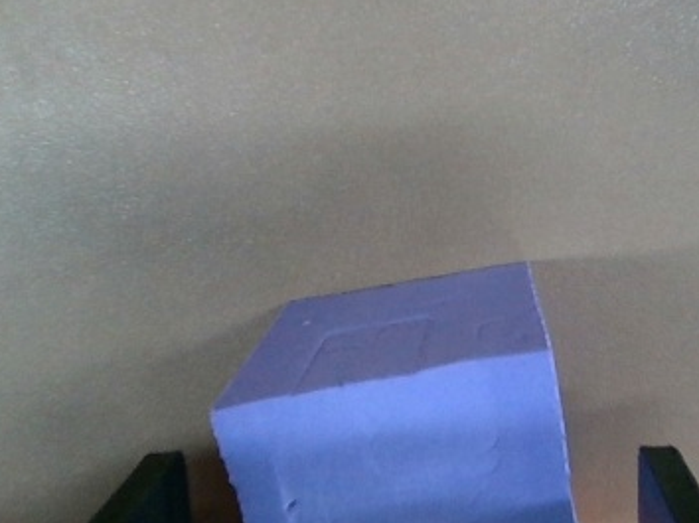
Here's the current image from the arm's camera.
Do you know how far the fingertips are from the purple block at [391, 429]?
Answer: 3.7 centimetres
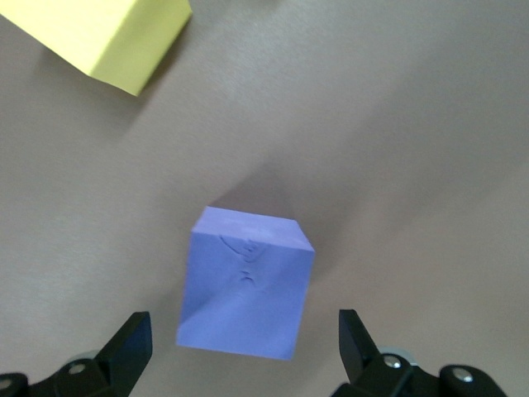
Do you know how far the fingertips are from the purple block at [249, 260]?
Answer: 3.3 centimetres
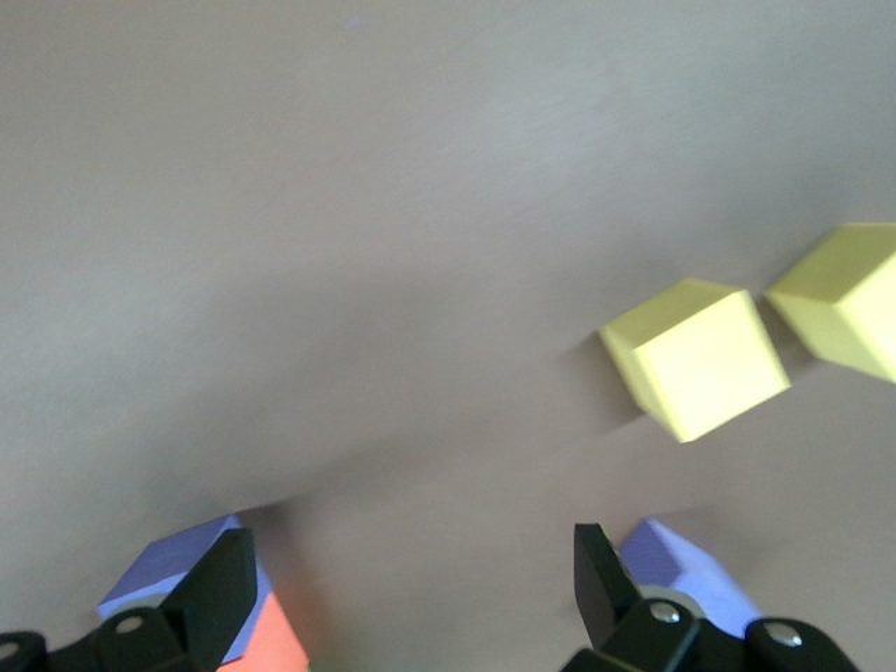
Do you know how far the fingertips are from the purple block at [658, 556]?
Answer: 22.9 centimetres
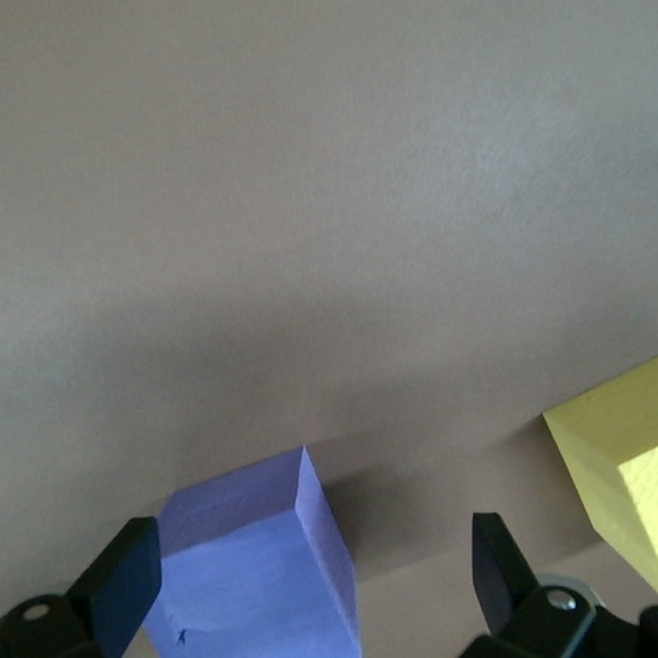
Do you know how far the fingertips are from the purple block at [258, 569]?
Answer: 2.5 centimetres
